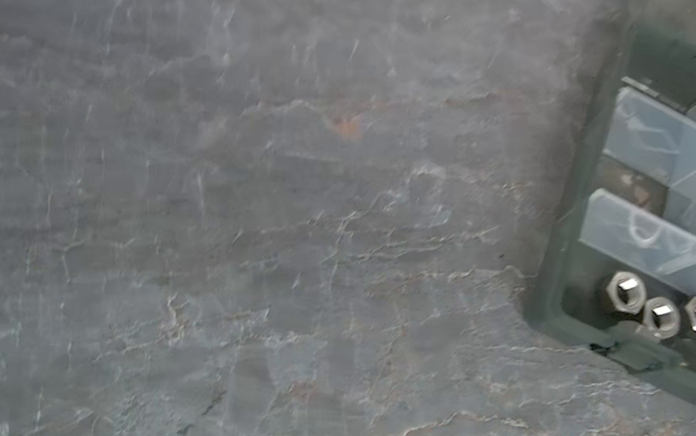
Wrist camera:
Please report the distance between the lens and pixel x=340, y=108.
Around 30.8 cm.
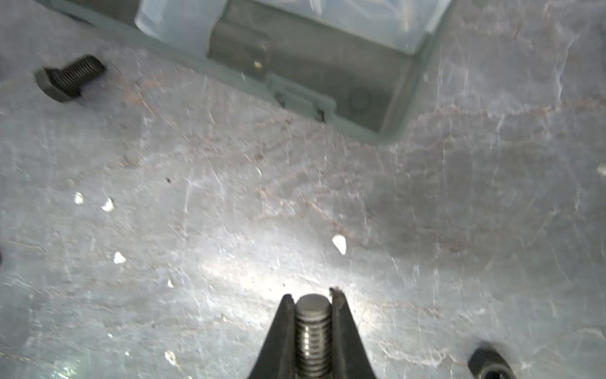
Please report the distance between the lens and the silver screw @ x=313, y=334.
Around 8.0 cm.
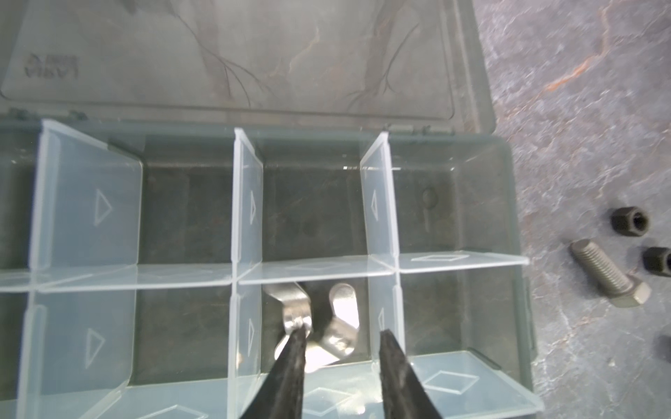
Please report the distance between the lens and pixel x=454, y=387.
Around 12.6 cm.
